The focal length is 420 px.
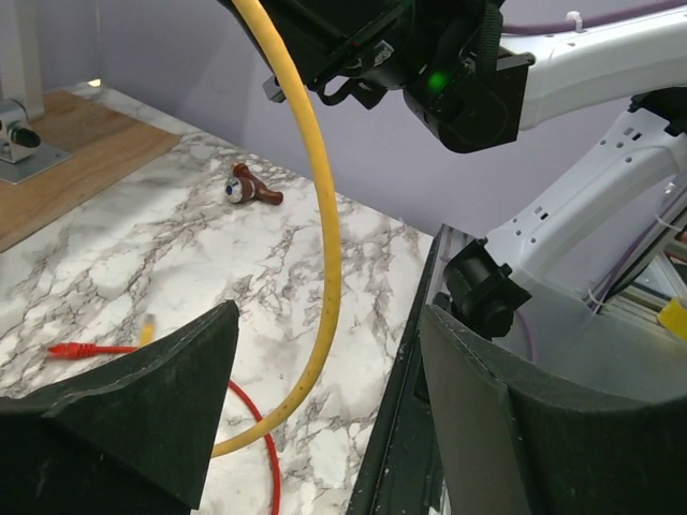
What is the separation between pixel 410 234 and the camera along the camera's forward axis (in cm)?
74.4

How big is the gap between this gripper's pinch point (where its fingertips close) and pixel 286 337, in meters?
0.342

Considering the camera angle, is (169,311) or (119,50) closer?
(169,311)

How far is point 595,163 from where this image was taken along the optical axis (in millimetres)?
398

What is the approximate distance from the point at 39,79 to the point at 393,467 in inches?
24.54

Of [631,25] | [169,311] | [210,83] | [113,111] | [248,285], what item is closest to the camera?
[631,25]

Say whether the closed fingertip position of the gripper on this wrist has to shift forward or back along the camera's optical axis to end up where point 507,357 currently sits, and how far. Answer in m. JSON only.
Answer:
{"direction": "back", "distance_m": 0.054}

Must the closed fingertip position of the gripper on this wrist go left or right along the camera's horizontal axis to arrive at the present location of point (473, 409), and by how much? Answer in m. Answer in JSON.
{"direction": "right", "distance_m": 0.033}

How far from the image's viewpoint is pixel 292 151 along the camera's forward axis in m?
0.803

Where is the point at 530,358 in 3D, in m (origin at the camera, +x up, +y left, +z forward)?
(-0.133, -0.256, 0.580)

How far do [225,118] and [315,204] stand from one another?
0.267 meters

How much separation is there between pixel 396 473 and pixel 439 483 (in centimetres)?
4.4

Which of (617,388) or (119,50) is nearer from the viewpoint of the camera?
(617,388)

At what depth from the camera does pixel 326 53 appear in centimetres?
17.0

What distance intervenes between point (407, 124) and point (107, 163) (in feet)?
1.551

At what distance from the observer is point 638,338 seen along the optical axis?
2.321 feet

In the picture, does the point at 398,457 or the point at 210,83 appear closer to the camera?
the point at 398,457

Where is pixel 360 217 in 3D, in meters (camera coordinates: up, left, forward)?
(0.079, -0.024, 0.736)

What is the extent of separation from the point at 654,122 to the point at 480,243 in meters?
0.188

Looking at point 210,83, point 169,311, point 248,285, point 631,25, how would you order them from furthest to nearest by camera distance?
1. point 210,83
2. point 248,285
3. point 169,311
4. point 631,25

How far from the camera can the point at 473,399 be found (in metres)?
0.087

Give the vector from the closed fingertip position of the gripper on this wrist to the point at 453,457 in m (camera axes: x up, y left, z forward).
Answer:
(-0.029, -0.033, -0.046)

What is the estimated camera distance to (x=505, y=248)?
1.442ft

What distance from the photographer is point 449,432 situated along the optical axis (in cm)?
10.8

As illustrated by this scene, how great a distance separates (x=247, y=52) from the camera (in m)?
0.731

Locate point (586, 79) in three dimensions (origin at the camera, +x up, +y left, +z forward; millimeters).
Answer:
(130, -171, 297)

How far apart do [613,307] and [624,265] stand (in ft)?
0.365
